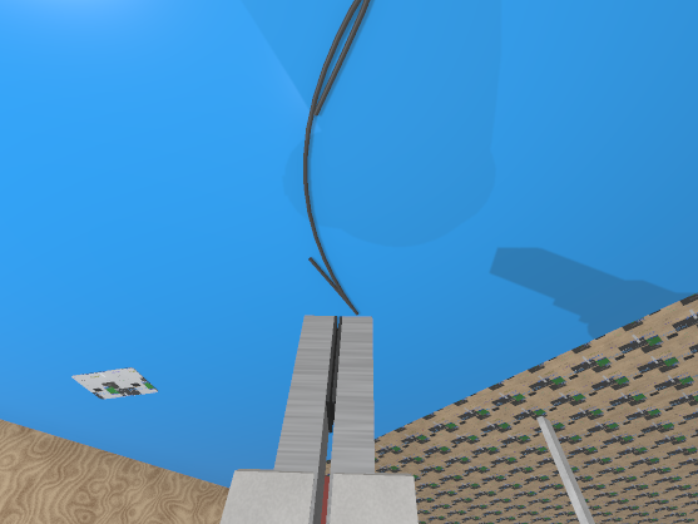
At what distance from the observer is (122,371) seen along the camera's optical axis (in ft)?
1.334

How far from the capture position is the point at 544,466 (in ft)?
6.777

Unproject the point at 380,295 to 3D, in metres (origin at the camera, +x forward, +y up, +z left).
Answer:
(0.314, -0.031, -0.030)

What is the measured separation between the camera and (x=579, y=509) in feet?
4.528

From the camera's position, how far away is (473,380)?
15.62 inches

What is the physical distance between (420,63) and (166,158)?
18.3cm

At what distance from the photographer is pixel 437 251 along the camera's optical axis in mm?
279

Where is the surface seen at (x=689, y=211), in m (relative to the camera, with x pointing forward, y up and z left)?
(0.246, 0.039, -0.261)

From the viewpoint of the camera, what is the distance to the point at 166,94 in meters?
0.210

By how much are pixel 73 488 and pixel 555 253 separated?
703mm

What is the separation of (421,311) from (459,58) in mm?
216

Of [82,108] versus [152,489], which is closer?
[82,108]

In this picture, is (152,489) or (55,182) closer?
(55,182)

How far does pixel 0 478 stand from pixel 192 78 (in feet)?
1.974

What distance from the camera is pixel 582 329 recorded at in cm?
33.4

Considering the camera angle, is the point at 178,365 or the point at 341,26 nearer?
the point at 341,26

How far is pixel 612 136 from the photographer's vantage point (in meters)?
0.214
